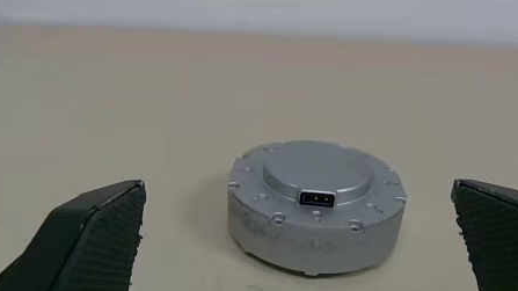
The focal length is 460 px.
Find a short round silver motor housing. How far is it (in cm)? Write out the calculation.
Position in the image: (315, 208)
Endpoints: (228, 208), (403, 208)
Apparent size = 403 - 228 = 175 px
True size ~ 8.1 cm
Distance from the camera = focal length * true size / apparent size = 460 * 8.1 / 175 = 21.3 cm
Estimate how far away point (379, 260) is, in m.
0.211
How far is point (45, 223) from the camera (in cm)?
7.3
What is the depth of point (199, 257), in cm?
21.6
